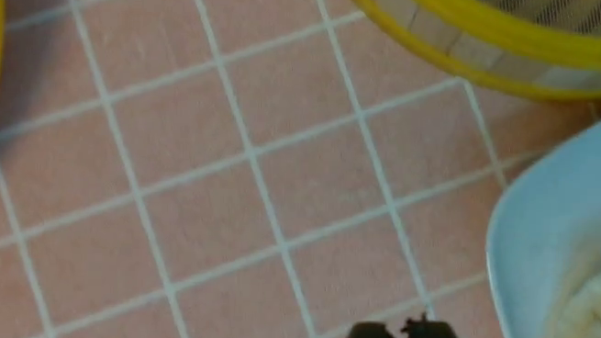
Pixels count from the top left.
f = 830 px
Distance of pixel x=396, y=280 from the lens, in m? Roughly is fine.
0.34
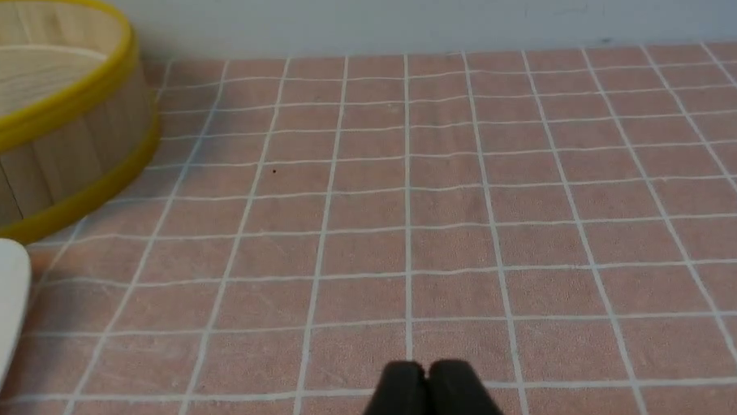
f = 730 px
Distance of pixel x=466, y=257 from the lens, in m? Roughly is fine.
0.38
